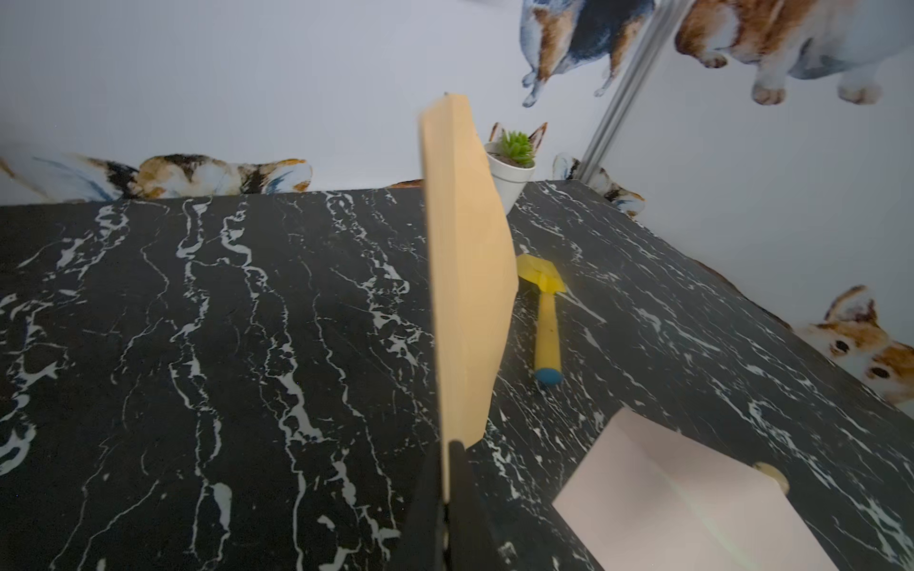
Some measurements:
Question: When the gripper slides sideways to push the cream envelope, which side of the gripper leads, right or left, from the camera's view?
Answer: Right.

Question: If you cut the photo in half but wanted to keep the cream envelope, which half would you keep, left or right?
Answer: Right.

